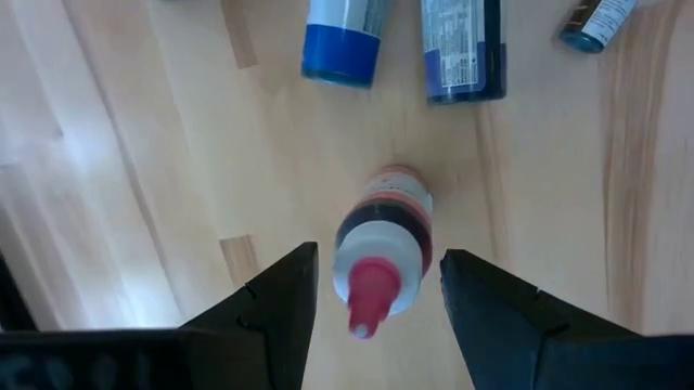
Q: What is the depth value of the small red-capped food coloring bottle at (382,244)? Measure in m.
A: approximately 0.095 m
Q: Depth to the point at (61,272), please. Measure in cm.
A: approximately 25.9 cm
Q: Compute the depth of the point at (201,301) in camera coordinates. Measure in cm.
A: approximately 24.1 cm
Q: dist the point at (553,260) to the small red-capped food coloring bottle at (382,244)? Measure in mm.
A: approximately 141 mm
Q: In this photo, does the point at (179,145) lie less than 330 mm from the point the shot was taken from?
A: yes
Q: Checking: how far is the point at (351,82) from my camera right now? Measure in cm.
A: approximately 15.7 cm
